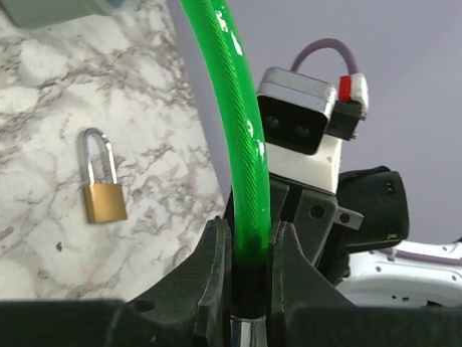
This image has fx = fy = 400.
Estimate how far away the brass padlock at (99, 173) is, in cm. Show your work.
Physical size: about 11.4 cm
Edges: (91, 127), (108, 221)
Size in the image = sqrt((108 - 91)^2 + (221 - 127)^2) = 96 px
Distance = focal length * physical size / size in the image = 400 * 11.4 / 96 = 47.5 cm
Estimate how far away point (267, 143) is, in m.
0.236
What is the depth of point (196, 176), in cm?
73.8
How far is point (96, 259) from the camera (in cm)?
44.0
